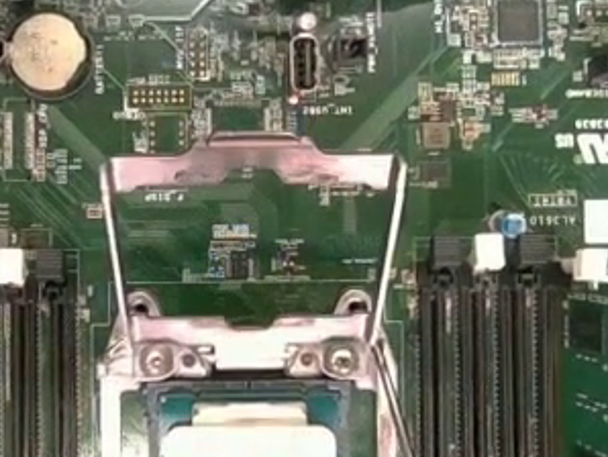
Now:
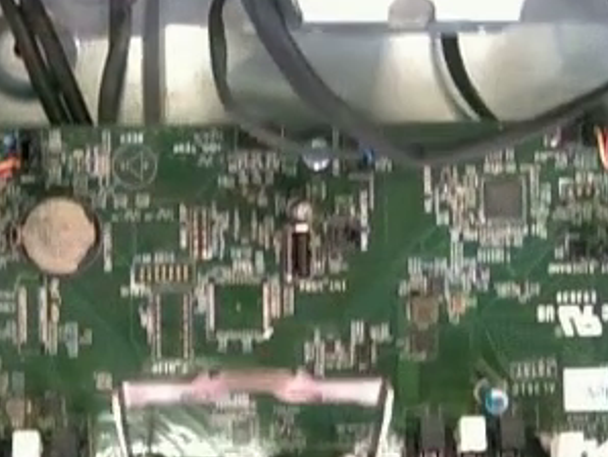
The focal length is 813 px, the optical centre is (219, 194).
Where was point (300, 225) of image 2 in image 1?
[305, 33]
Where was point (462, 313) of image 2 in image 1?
[475, 139]
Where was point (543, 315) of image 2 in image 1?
[562, 142]
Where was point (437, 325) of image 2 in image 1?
[449, 152]
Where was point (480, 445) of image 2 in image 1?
[497, 264]
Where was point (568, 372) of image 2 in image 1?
[589, 203]
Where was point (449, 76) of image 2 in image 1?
out of view
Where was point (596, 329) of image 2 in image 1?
out of view
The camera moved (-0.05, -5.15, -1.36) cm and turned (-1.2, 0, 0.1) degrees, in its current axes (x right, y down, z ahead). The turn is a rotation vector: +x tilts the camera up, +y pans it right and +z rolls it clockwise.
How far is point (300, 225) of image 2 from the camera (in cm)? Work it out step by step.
Same point in image 1: (305, 33)
Lens distortion: small
Without the rotation = (305, 33) rotated by (1.2, 0, -0.1) degrees = (305, 15)
Parallax in y = 15 - 225 = -210 px
Pixels from centre = 15 - 194 = -179 px
Depth = (focal length * move down - pixels from centre * move ahead) / parallax = (813 * (-5.15) - (-179) * (-1.36)) / (-210) = (-4186.95 - 243.44) / (-210) = -4430.39 / (-210) = 21.1 cm
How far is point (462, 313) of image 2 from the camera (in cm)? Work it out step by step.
Same point in image 1: (475, 139)
Lens distortion: small
Without the rotation = (475, 139) rotated by (1.2, 0, -0.1) degrees = (475, 121)
Parallax in y = 121 - 313 = -192 px
Pixels from centre = 121 - 194 = -73 px
Depth = (focal length * move down - pixels from centre * move ahead) / parallax = (813 * (-5.15) - (-73) * (-1.36)) / (-192) = (-4186.95 - 99.28) / (-192) = -4286.23 / (-192) = 22.3 cm
